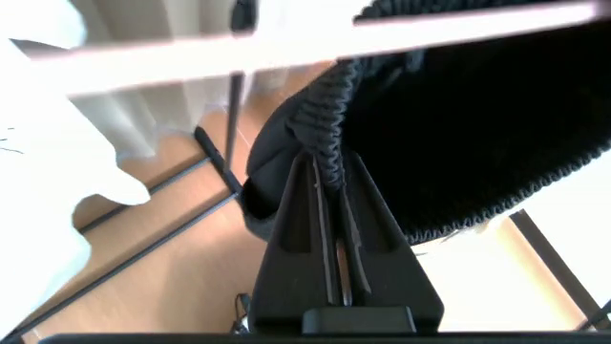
Prompt: How far does the spot at pixel [190, 174] lie from the point of view of this shot, in centimetres?
Response: 113.9 cm

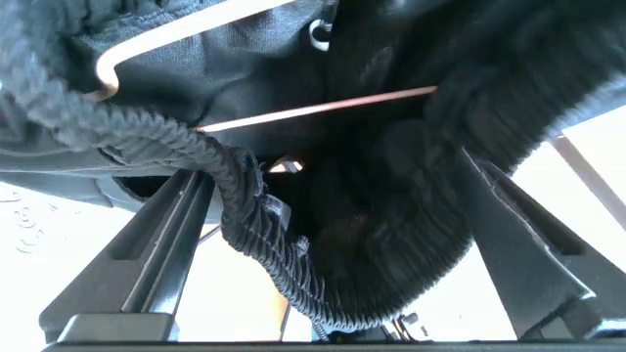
Prompt: How far does the spot at pixel [433, 317] lie from the point of view of this shot, in centimetres?
Response: 94.6 cm

